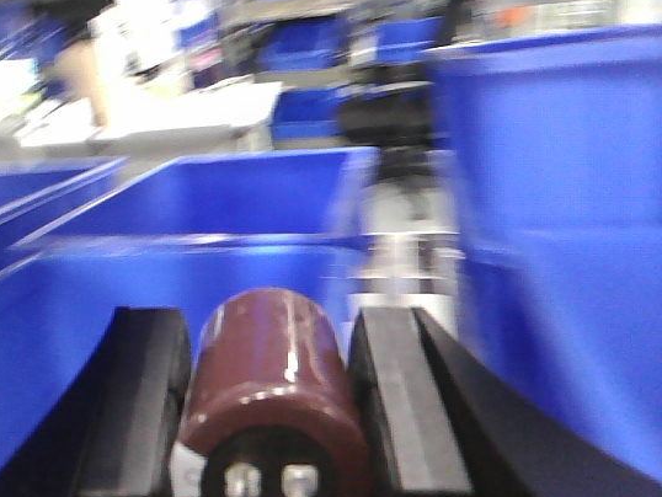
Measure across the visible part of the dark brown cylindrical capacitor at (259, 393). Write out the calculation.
Actual size ≈ 2.7 cm
Opposite edges: (188, 393), (352, 393)
Size in the image = 352 − 188 = 164 px
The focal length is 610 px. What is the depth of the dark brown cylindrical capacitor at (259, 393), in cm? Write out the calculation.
Depth = focal length × actual size ÷ size in the image = 610 × 2.7 ÷ 164 = 10.0 cm
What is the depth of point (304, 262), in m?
0.551
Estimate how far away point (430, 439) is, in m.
0.086
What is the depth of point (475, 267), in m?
0.540
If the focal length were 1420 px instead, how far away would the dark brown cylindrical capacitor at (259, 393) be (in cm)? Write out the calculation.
Depth = focal length × actual size ÷ size in the image = 1420 × 2.7 ÷ 164 = 23.4 cm
